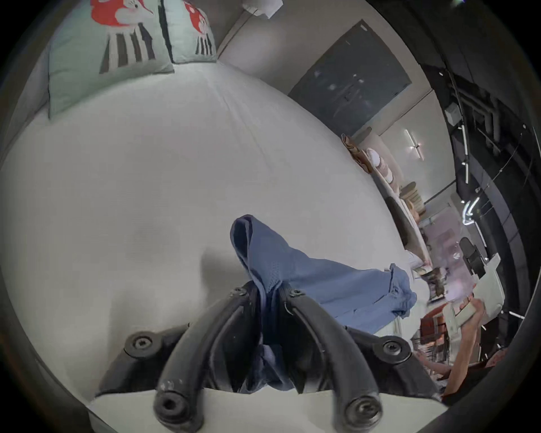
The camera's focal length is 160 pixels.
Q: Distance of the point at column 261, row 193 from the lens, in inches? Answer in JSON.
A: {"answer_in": 9.3}
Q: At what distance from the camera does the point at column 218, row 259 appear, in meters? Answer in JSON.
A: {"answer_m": 0.152}
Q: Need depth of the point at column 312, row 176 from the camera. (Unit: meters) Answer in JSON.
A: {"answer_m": 0.371}
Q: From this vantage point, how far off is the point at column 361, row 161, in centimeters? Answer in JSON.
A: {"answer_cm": 101.2}
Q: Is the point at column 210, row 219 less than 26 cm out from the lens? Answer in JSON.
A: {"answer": true}
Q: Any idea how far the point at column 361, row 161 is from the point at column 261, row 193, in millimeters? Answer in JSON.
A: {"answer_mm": 1091}
